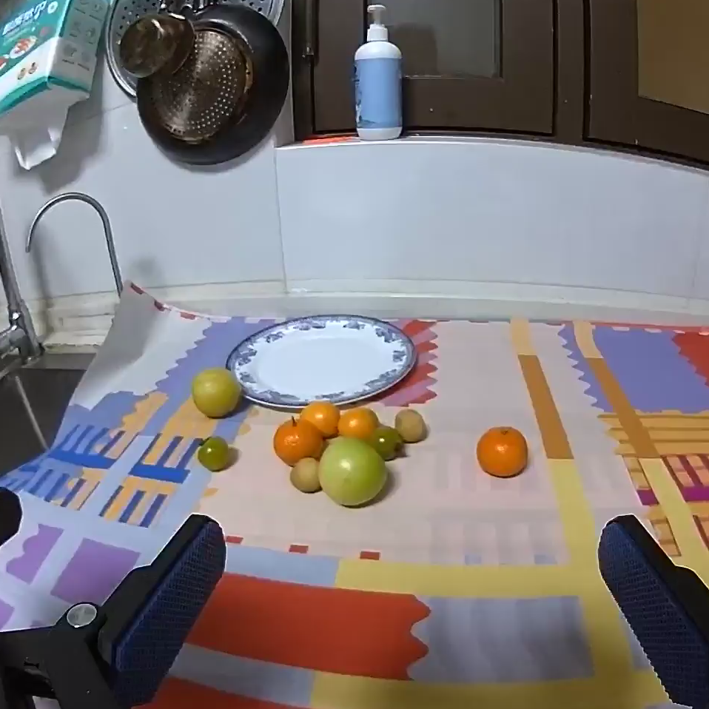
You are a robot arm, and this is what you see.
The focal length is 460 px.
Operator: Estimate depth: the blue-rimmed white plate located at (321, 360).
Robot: about 52.6 cm
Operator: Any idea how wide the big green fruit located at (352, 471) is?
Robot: about 5.1 cm
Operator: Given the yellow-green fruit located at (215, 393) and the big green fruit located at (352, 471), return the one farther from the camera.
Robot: the yellow-green fruit
